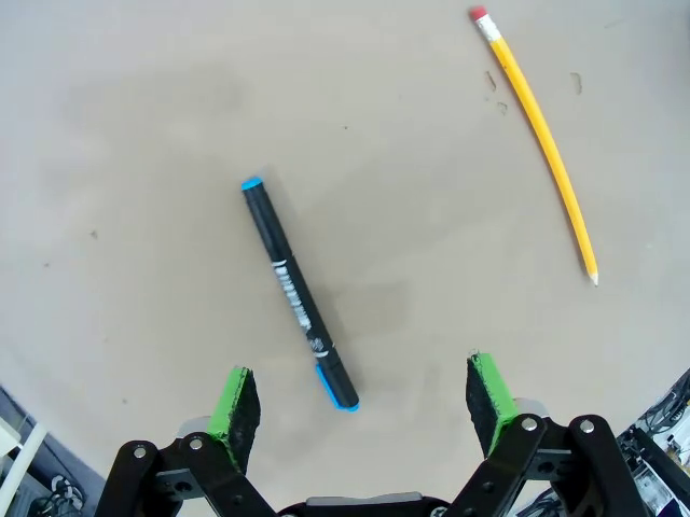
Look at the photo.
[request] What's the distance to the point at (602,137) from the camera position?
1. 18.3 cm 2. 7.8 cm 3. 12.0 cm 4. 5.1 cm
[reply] 1
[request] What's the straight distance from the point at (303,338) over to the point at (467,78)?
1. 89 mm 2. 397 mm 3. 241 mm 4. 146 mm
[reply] 4
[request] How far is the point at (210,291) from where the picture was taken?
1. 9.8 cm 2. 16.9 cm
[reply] 2
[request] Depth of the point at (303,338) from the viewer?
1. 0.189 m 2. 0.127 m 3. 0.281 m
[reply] 1
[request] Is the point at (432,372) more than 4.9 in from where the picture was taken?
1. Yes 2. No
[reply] 1
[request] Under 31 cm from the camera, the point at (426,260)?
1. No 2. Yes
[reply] 2
